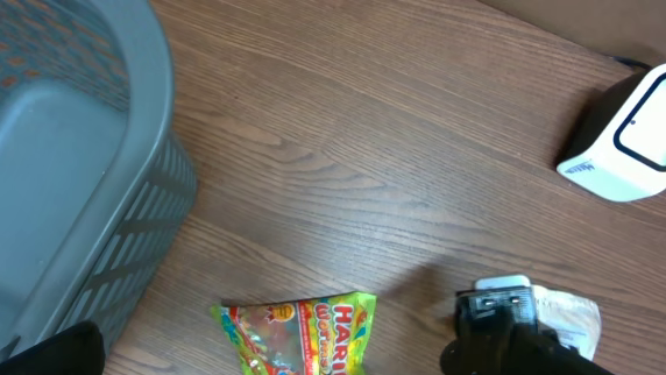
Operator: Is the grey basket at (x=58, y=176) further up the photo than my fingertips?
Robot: yep
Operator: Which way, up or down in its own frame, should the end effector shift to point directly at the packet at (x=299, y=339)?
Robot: down
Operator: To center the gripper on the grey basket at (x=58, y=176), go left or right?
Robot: left
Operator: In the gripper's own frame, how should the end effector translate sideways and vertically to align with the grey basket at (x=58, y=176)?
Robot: 10.9 in to the left; 3.2 in down
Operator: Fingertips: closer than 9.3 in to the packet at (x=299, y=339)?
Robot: nope
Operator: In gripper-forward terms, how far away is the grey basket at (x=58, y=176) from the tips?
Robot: approximately 13.2 in
